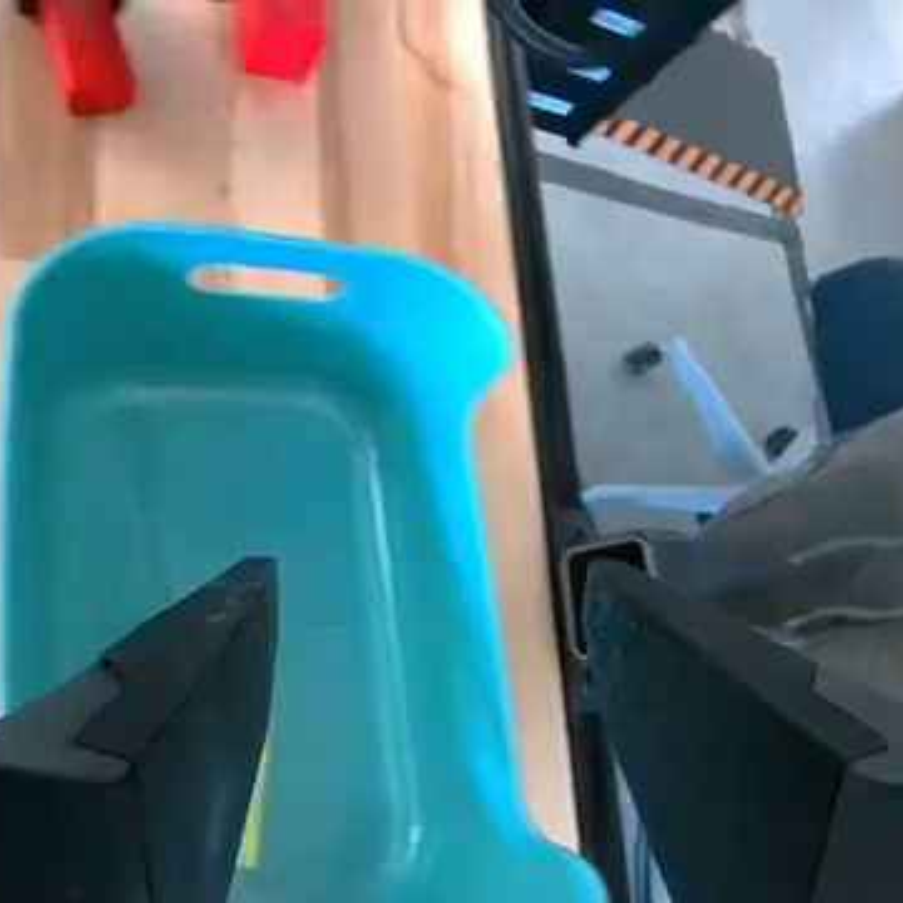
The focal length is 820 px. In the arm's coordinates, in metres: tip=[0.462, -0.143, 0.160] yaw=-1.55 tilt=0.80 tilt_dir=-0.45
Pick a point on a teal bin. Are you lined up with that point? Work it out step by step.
Teal bin: at (234, 425)
Spot straight below the gripper: (176, 687)
Gap right in the picture ≈ 0.012 m
Gap up in the picture ≈ 0.089 m
Picture right, in the arm's axes = (cos(yaw), sin(yaw)) = (cos(-1.55), sin(-1.55)) = (0.021, -1.000)
Picture up, in the arm's axes = (-sin(yaw), cos(yaw)) = (1.000, 0.021)
Move = gap right × picture right + gap up × picture up = 0.012 × (0.021, -1.000) + 0.089 × (1.000, 0.021) = (0.089, -0.010) m
Target = tip + move = (0.462, -0.143) + (0.089, -0.010) = (0.551, -0.153) m
Length of the move = √(0.089² + (-0.010)²) = 0.090 m
Lined up (within 0.02 m)? 0.090 ≥ 0.02, so no
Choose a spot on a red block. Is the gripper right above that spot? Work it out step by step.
Red block: at (284, 58)
Spot straight below the gripper: (176, 687)
Gap right in the picture ≈ 0.020 m
Gap up in the picture ≈ 0.246 m
Picture right, in the arm's axes = (cos(yaw), sin(yaw)) = (cos(-1.55), sin(-1.55)) = (0.021, -1.000)
Picture up, in the arm's axes = (-sin(yaw), cos(yaw)) = (1.000, 0.021)
Move = gap right × picture right + gap up × picture up = 0.020 × (0.021, -1.000) + 0.246 × (1.000, 0.021) = (0.246, -0.015) m
Target = tip + move = (0.462, -0.143) + (0.246, -0.015) = (0.708, -0.158) m
Length of the move = √(0.246² + (-0.015)²) = 0.246 m
Lined up (within 0.02 m)? 0.246 ≥ 0.02, so no
